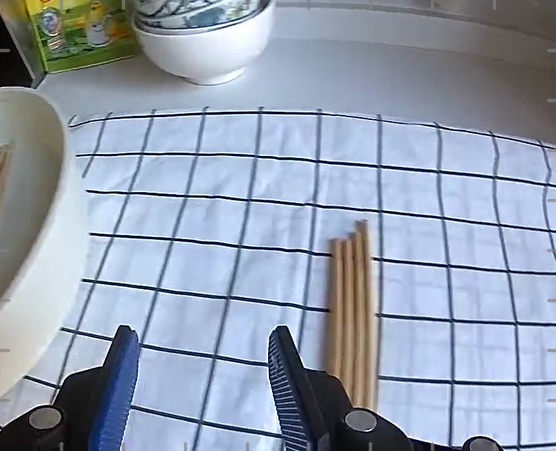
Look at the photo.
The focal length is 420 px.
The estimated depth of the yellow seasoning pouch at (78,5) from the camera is 39.4 centimeters.
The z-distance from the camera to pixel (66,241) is 21.7 centimeters.
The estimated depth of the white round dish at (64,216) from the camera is 21.0 centimeters.
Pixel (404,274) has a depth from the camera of 26.1 centimeters.
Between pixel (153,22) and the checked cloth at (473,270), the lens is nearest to the checked cloth at (473,270).
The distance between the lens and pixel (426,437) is 20.0 centimeters.
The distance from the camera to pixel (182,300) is 25.4 centimeters.
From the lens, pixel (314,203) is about 29.7 centimeters away.
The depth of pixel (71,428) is 6.8 centimeters.
